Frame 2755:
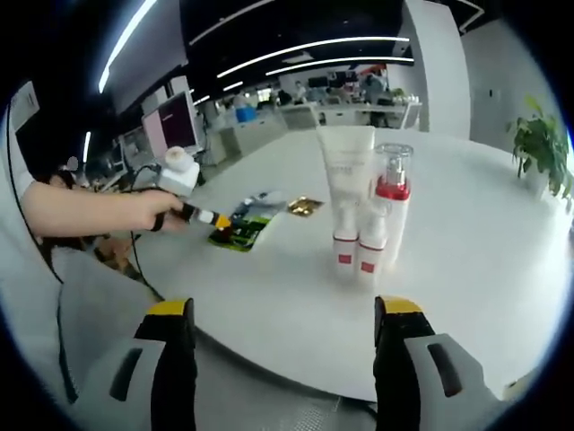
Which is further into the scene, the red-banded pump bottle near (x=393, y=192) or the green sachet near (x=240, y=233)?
green sachet
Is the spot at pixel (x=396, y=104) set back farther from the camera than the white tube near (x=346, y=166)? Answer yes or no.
yes
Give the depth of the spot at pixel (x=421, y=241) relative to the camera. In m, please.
0.253
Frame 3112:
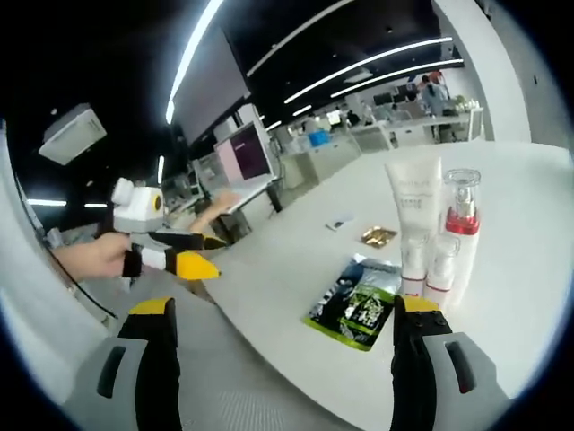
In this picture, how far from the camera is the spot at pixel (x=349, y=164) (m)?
1.044
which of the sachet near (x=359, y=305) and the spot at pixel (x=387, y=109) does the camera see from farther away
spot at pixel (x=387, y=109)
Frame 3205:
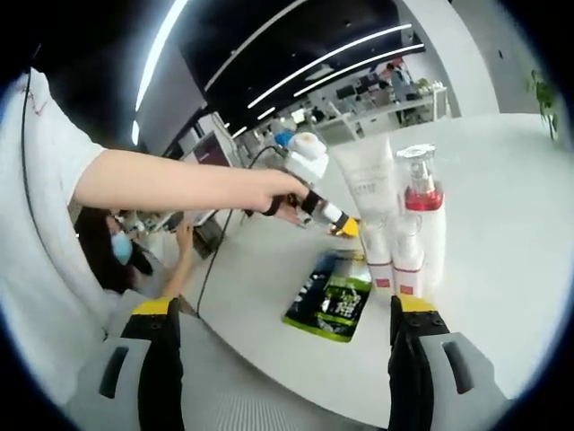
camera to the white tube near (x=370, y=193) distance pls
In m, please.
0.169
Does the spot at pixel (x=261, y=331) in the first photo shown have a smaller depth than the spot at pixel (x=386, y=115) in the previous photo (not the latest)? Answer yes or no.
yes
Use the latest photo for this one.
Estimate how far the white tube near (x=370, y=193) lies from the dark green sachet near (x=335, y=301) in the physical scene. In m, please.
0.157
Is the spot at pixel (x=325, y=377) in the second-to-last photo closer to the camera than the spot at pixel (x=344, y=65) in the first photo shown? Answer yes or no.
yes
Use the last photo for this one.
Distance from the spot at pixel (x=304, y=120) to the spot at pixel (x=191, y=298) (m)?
4.707
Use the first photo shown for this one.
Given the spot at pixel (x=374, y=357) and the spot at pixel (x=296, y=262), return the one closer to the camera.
spot at pixel (x=374, y=357)
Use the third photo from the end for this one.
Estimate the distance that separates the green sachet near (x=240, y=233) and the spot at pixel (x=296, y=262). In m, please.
0.147
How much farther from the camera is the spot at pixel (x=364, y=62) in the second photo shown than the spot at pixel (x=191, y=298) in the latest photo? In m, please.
2.526
